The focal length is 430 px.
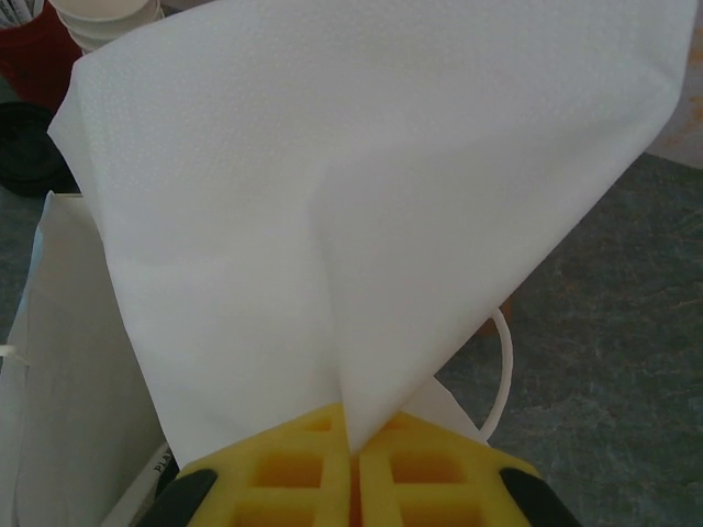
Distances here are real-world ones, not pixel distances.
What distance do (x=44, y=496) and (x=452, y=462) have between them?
20.7 centimetres

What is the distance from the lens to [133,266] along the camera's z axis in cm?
11.5

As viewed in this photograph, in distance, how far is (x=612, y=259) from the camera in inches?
21.44

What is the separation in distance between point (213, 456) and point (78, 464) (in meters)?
0.200

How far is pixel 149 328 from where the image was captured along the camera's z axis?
4.51 inches

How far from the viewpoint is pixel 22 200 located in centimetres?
47.8

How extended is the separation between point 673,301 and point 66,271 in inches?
24.74

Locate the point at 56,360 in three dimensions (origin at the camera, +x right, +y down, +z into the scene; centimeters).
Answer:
(-13.6, 4.6, 19.3)

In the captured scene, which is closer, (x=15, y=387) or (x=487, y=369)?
(x=15, y=387)

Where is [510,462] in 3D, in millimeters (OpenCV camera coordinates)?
(24, 31, 66)

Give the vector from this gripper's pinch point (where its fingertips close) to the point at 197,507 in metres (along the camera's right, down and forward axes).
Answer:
(-0.021, -0.003, -0.038)

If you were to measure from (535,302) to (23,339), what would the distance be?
0.481m

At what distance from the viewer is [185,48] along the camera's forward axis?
10.1cm

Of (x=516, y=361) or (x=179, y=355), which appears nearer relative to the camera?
(x=179, y=355)

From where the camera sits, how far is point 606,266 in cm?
54.0

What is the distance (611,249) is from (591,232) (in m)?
0.033

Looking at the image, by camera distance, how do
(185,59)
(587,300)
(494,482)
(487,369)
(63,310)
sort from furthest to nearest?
(587,300) > (487,369) > (63,310) > (185,59) > (494,482)

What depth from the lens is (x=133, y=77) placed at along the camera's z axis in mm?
106

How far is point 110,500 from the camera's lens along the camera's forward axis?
24.3 centimetres

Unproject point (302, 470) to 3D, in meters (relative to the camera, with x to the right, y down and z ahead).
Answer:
(-0.009, 0.035, 0.071)

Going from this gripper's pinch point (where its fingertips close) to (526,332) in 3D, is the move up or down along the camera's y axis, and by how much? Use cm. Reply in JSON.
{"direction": "down", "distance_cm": 4.7}

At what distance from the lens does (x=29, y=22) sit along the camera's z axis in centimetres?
43.9

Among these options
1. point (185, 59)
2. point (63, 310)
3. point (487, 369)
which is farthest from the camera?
point (487, 369)

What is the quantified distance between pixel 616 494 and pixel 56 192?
67.0cm

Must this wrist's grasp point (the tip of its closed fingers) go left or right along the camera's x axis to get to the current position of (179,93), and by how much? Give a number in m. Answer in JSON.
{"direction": "left", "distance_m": 0.043}

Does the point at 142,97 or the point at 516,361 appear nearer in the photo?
the point at 142,97

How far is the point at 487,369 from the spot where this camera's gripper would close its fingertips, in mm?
406
